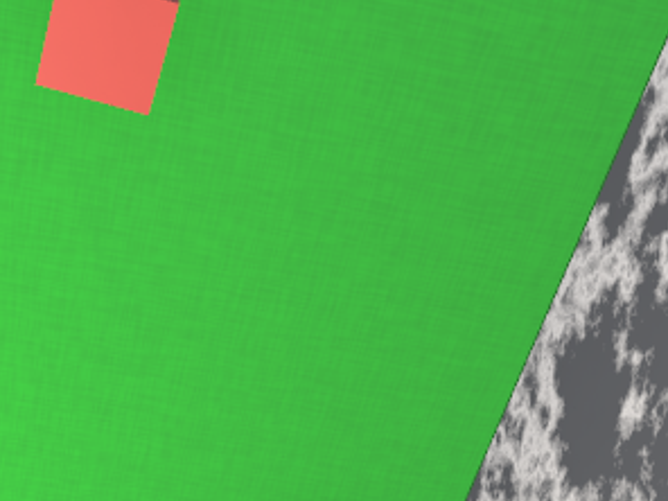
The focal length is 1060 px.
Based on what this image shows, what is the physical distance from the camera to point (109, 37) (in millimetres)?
371

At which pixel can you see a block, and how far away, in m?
(109, 30), 0.370 m

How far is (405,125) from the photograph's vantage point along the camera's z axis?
44.4 cm

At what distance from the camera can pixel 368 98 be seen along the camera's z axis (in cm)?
43.7

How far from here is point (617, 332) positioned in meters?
1.053
